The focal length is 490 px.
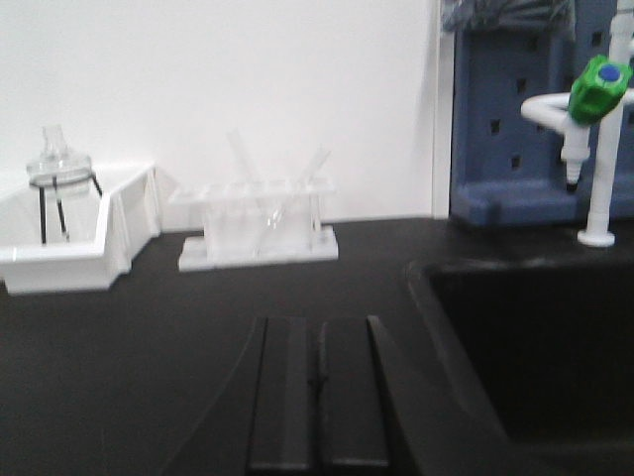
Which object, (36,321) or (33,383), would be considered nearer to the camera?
(33,383)

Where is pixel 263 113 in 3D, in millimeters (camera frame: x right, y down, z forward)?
(-84, -171, 779)

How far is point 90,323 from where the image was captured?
54.9 centimetres

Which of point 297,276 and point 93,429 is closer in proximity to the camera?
point 93,429

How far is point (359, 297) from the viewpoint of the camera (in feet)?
1.867

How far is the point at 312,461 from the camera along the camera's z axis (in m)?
0.072

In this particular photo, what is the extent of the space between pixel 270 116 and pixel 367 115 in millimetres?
153

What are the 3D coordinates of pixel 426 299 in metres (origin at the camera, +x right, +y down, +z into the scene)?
(0.124, 0.089, 0.555)

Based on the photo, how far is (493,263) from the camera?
2.094 ft

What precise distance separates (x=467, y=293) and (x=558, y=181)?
0.916 feet

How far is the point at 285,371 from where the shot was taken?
94 mm

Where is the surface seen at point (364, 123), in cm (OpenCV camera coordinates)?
(7.7, -15.8, 79.1)

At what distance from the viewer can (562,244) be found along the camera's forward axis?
677mm

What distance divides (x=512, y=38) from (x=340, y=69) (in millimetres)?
256

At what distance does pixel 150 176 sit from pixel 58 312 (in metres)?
0.278

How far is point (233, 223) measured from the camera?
0.681 m

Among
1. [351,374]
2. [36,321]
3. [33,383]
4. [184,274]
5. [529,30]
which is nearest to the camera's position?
[351,374]

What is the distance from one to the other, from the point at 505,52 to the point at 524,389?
1.586 ft

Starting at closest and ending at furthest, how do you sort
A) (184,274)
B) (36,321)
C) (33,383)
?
(33,383), (36,321), (184,274)

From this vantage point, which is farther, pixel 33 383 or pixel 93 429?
pixel 33 383

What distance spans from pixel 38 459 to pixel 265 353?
35.7 cm

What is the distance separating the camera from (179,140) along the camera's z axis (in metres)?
0.787

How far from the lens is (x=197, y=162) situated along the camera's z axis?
0.800 m
